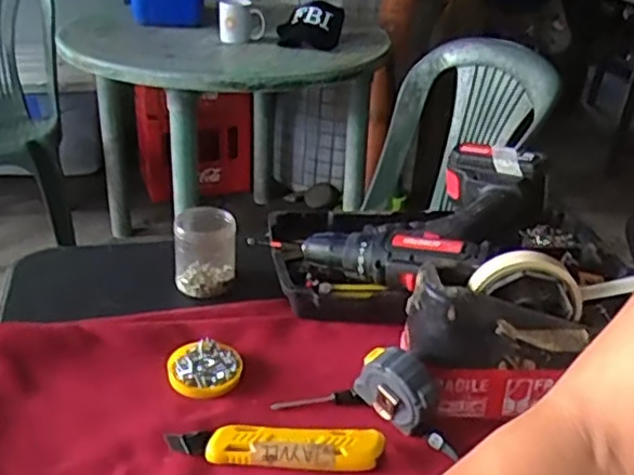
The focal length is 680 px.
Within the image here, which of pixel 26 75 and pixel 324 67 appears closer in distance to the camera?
pixel 324 67

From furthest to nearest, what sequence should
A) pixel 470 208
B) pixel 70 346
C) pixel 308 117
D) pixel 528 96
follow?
pixel 308 117 → pixel 528 96 → pixel 470 208 → pixel 70 346

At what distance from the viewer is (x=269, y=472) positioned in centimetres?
48.5

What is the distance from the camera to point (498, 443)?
11.84 inches

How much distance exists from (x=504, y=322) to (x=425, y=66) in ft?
3.763

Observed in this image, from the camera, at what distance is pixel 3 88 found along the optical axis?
8.346 feet

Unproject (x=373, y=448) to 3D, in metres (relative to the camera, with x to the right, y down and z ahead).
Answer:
(0.042, 0.156, 0.501)

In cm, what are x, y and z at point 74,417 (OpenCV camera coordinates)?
(-18.6, 13.7, 51.9)

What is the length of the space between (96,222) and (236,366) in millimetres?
2007

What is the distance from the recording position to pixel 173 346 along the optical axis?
0.591 m

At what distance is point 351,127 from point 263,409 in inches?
62.57

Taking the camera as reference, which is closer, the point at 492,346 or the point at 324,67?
the point at 492,346

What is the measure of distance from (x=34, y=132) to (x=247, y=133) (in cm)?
78.5

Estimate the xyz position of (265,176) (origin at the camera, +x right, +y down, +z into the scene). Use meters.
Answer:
(-0.203, -0.239, 2.688)

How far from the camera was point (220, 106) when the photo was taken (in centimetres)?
237.8

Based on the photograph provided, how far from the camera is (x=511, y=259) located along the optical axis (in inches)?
21.12

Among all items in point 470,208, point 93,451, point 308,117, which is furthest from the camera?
point 308,117

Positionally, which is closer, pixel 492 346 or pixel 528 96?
pixel 492 346

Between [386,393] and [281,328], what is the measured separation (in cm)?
15.6

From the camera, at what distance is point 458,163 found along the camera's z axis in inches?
28.62

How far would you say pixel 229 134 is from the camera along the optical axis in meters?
2.517

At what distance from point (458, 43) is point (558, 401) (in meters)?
1.365

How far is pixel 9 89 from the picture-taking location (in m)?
2.572
